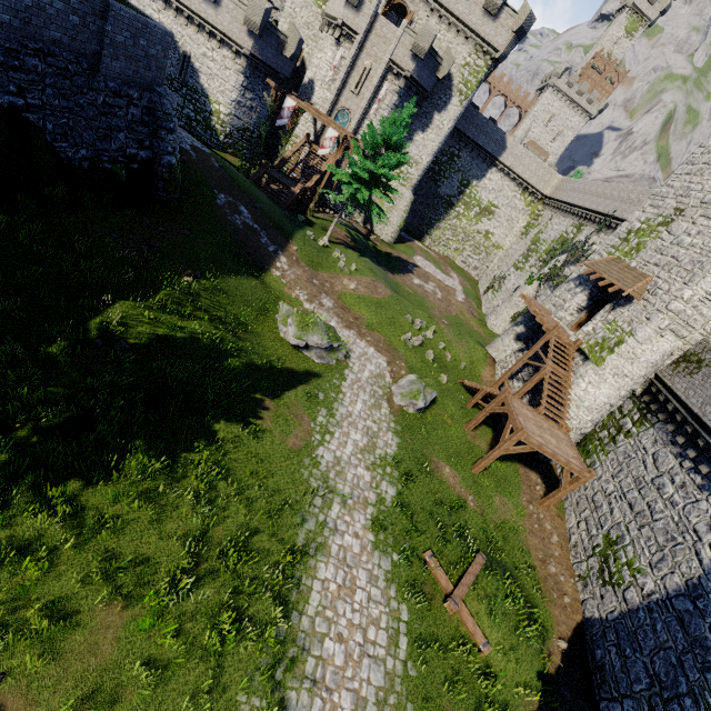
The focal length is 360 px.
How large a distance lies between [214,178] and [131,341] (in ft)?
47.0

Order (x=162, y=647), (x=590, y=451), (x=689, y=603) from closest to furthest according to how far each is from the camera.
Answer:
1. (x=162, y=647)
2. (x=689, y=603)
3. (x=590, y=451)

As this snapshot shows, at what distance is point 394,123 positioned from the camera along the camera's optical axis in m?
24.7

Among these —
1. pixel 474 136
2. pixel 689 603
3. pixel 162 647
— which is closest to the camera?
pixel 162 647

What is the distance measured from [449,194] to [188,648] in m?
50.8

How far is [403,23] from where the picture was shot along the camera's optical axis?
30.4 m

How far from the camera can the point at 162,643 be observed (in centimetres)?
706

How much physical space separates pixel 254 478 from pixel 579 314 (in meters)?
23.0

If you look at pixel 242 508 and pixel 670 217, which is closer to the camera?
pixel 242 508

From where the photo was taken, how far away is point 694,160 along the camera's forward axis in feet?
68.6

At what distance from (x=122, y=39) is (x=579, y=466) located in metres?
24.2

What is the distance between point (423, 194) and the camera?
47125 mm

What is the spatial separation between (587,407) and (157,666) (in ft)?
66.8

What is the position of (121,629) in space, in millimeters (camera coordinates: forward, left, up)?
(6895, 4535, -5311)

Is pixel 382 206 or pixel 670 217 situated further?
pixel 382 206

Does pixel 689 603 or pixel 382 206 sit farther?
pixel 382 206

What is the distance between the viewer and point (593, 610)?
516 inches

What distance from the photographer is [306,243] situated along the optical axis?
1000 inches

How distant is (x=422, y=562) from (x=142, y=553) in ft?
27.5

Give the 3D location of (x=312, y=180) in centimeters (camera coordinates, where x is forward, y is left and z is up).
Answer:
(3141, 378, 1546)

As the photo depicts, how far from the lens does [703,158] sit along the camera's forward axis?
2036 cm

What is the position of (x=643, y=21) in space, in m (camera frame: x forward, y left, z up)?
(63.22, -51.27, 59.37)

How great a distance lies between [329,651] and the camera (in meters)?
8.50
